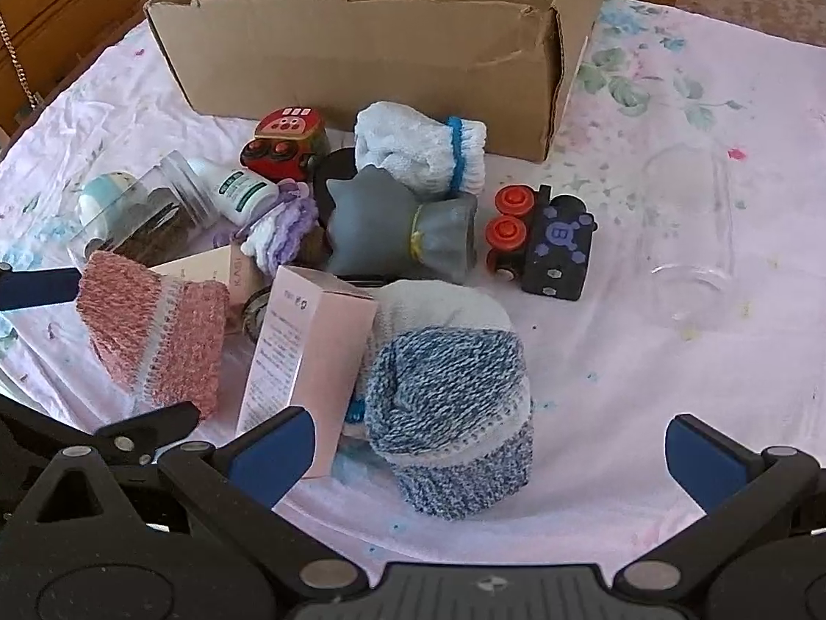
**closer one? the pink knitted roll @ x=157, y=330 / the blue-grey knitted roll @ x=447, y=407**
blue-grey knitted roll

